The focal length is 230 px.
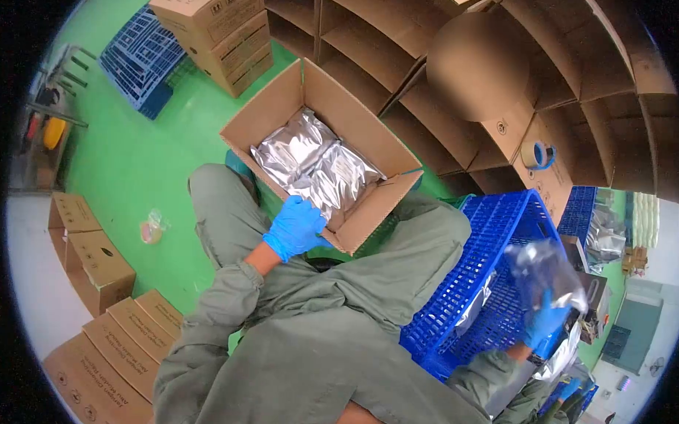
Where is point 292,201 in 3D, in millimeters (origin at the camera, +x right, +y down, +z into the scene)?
(-90, -20, 428)

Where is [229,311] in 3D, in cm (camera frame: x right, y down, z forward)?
(-19.0, 16.8, 32.7)

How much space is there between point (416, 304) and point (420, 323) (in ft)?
0.374

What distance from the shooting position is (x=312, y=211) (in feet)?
1.429

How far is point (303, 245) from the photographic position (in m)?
0.424

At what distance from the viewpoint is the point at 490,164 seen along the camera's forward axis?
1.987 feet

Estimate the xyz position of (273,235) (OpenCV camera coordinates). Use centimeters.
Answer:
(-12.5, 4.4, 41.4)

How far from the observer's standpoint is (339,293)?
18.34 inches

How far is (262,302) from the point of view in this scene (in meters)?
0.426

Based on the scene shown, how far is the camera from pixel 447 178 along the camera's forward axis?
100.3 cm

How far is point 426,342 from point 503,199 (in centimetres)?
47.4

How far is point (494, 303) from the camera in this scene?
681 millimetres

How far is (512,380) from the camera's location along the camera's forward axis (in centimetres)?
26.3

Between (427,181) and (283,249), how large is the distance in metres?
0.799

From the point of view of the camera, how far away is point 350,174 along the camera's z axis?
0.685m

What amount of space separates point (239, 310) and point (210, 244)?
0.145 meters
